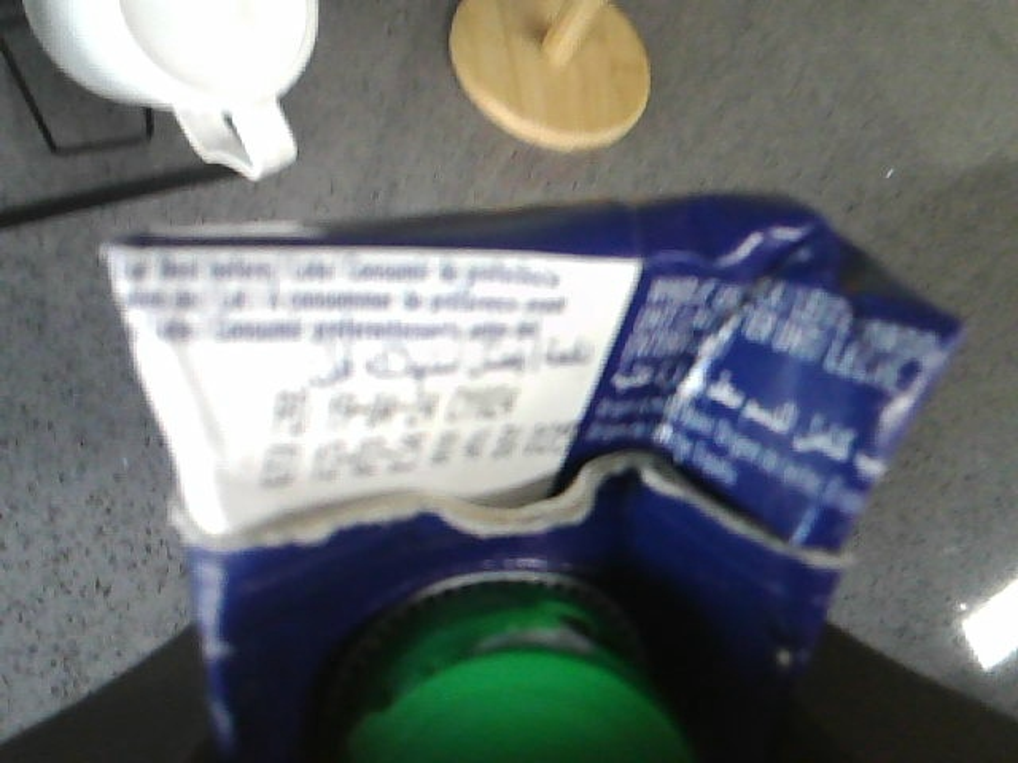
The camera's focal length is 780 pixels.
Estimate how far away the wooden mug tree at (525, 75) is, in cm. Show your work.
True span ≈ 12.6 cm
Edges: (457, 75), (649, 75)
Span in the image = 649 - 457 = 192 px
Distance from the camera = focal length × true span / span in the image = 780 × 12.6 / 192 = 51.2 cm
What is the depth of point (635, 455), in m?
0.078
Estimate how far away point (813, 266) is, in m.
0.069
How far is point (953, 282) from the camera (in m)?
0.532
